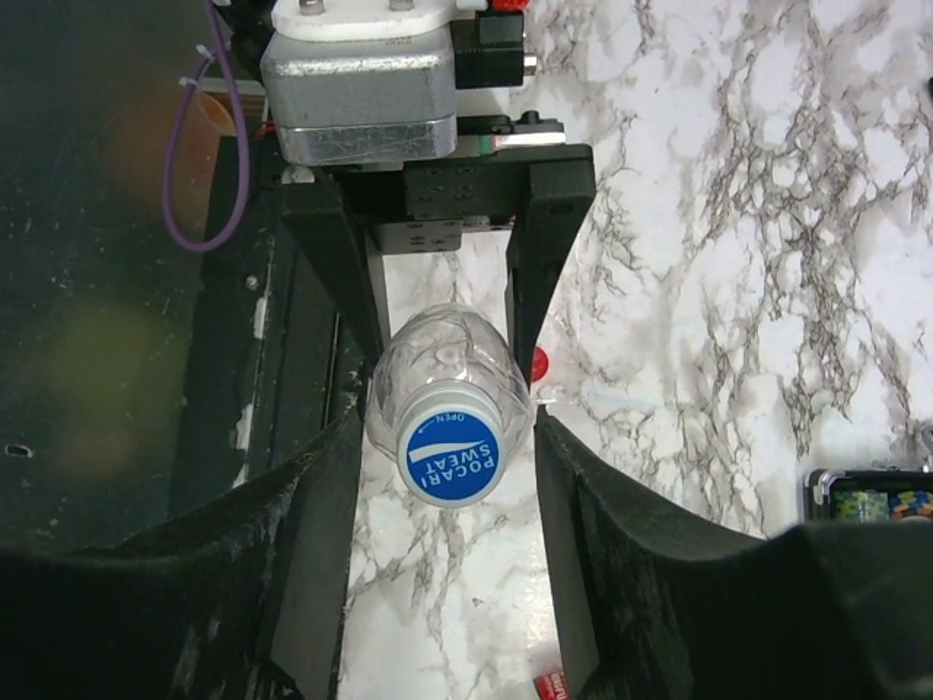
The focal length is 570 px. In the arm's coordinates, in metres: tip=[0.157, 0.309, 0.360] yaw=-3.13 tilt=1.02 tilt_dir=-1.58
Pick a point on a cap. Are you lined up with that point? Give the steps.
Cap: at (452, 458)
Where the gripper would land if lowered vertically: (447, 428)
Error right in the picture: about 0.001 m
Error up in the picture: about -0.008 m
Picture right, in the arm's axes = (cos(yaw), sin(yaw)) = (cos(-3.13), sin(-3.13)) = (-1.000, -0.012)
Picture up, in the arm's axes = (-sin(yaw), cos(yaw)) = (0.012, -1.000)
Move = error right * picture right + error up * picture up = 0.001 * (-1.000, -0.012) + (-0.008) * (0.012, -1.000) = (-0.001, 0.008) m
Target = tip + move = (0.157, 0.309) + (-0.001, 0.008) = (0.156, 0.317) m
Distance to move = sqrt((-0.001)^2 + 0.008^2) = 0.008 m
Lined up (within 0.02 m)? 0.008 < 0.02, so yes
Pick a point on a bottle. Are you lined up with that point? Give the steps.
Bottle: at (448, 409)
Where the gripper would land if lowered vertically: (447, 428)
Error right in the picture: about 0.000 m
Error up in the picture: about 0.005 m
Picture right, in the arm's axes = (cos(yaw), sin(yaw)) = (cos(-3.13), sin(-3.13)) = (-1.000, -0.012)
Picture up, in the arm's axes = (-sin(yaw), cos(yaw)) = (0.012, -1.000)
Move = error right * picture right + error up * picture up = 0.000 * (-1.000, -0.012) + 0.005 * (0.012, -1.000) = (0.000, -0.005) m
Target = tip + move = (0.157, 0.309) + (0.000, -0.005) = (0.157, 0.304) m
Distance to move = sqrt(0.000^2 + (-0.005)^2) = 0.005 m
Lined up (within 0.02 m)? 0.005 < 0.02, so yes
